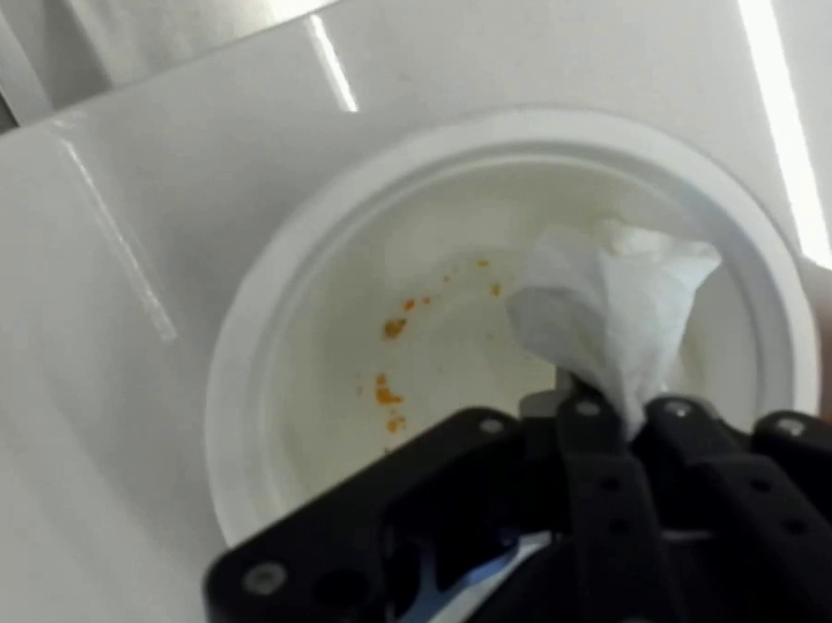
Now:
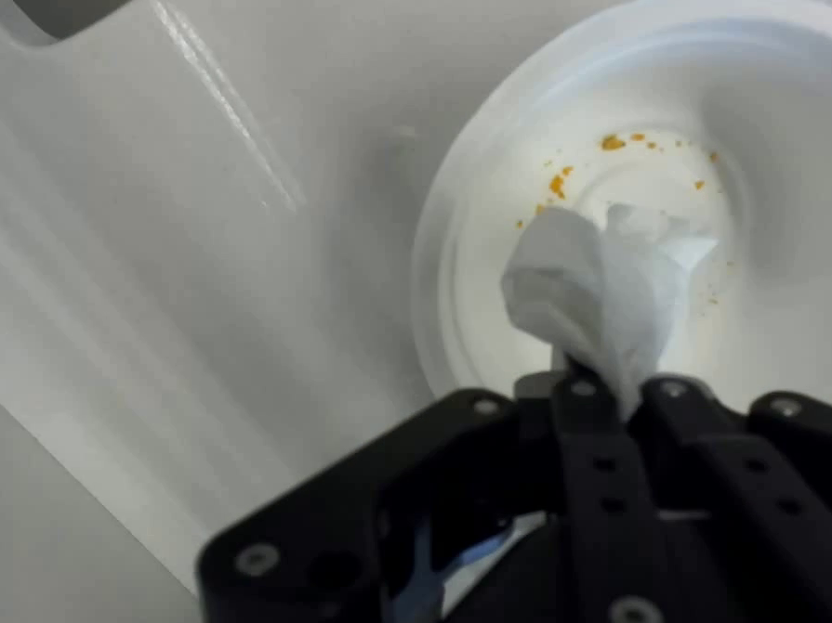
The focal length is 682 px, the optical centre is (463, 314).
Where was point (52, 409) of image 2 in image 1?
out of view
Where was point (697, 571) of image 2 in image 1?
on the gripper
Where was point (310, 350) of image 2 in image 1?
[120, 538]
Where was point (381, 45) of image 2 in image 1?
[238, 208]
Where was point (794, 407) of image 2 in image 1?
on the gripper
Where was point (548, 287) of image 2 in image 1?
moved
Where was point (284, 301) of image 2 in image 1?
[94, 479]
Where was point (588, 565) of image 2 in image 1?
on the gripper
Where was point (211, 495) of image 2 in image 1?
out of view
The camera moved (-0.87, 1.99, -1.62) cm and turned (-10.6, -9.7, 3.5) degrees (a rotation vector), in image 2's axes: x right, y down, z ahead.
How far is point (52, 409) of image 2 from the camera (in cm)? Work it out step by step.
Match in image 1: out of view, so can't triangulate
Depth ~ 26.1 cm
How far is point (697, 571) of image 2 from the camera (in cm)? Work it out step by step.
Match in image 1: it moves with the camera, so can't triangulate
Depth ~ 8.8 cm
